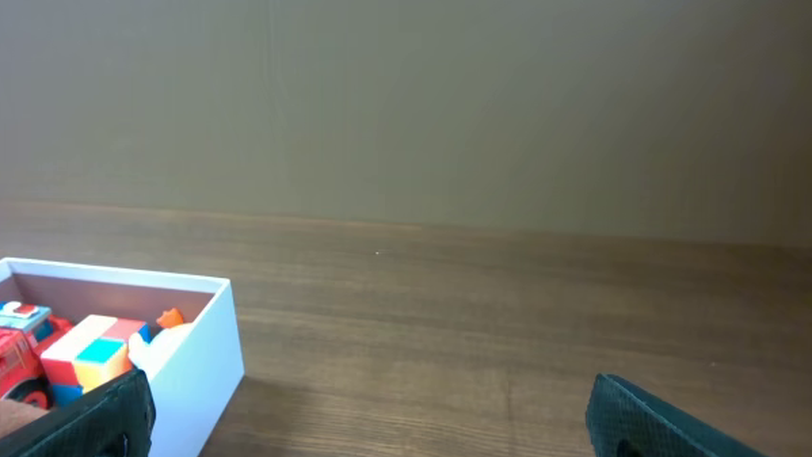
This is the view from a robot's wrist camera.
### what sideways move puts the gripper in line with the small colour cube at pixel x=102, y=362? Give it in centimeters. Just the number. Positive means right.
-18.6

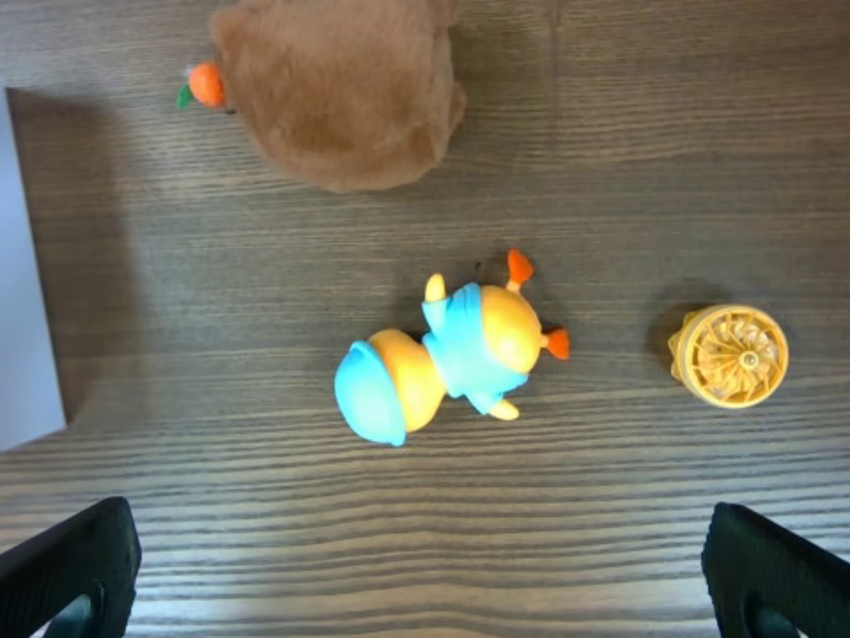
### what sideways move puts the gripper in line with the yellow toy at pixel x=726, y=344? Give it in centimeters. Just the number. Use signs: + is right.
+14.5

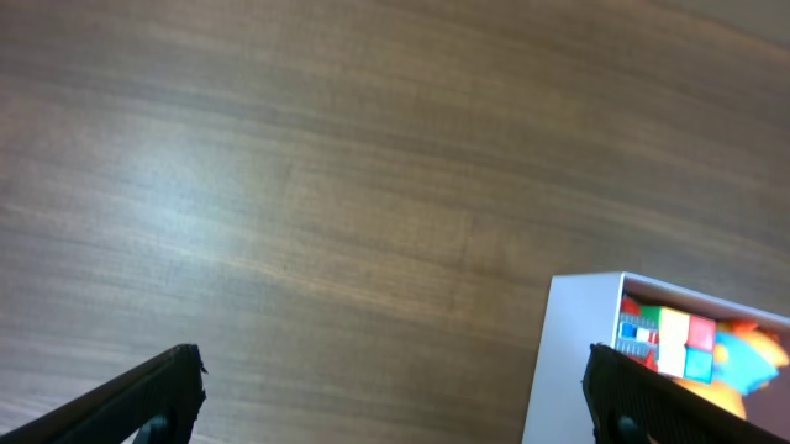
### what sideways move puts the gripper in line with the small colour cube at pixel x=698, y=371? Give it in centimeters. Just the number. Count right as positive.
+23.6

